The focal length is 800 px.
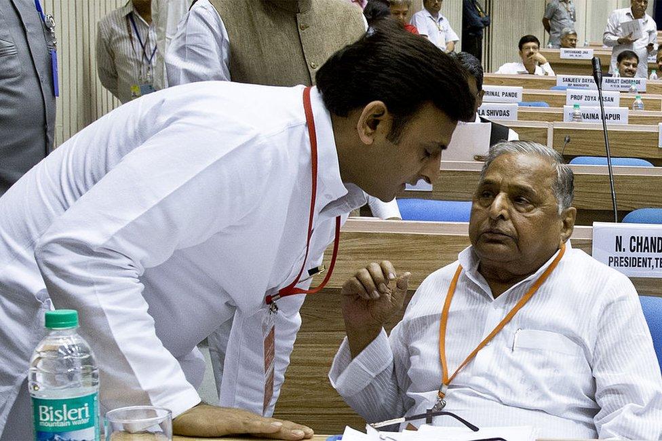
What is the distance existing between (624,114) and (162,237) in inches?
215

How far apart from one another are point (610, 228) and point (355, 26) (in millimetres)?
1016

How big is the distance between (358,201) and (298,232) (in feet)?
0.43

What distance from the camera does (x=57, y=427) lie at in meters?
0.93

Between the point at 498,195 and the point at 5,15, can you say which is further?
the point at 5,15

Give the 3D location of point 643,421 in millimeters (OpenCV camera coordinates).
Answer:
(645, 415, 1654)

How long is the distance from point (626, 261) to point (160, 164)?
1.50 meters

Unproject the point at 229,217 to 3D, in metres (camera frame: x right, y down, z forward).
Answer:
(-0.16, 0.00, 1.25)

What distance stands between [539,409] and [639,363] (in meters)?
0.24

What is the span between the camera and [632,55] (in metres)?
9.89

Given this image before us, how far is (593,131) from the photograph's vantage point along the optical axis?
16.0 feet

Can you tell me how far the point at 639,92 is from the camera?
888cm

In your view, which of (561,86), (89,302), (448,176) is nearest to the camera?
(89,302)

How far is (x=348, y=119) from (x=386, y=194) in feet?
0.51

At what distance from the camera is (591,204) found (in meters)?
3.56

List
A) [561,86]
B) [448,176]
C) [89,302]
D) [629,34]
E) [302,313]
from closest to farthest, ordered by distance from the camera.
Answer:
[89,302]
[302,313]
[448,176]
[561,86]
[629,34]

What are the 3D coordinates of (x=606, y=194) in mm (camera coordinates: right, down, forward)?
(1210, -115, 3516)

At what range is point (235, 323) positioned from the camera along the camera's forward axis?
1.64 meters

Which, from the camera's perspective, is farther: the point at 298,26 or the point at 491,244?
the point at 298,26

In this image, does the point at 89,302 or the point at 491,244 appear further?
the point at 491,244

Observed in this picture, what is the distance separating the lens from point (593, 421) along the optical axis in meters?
1.78

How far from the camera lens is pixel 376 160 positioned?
137 centimetres

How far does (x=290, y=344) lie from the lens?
69.4 inches
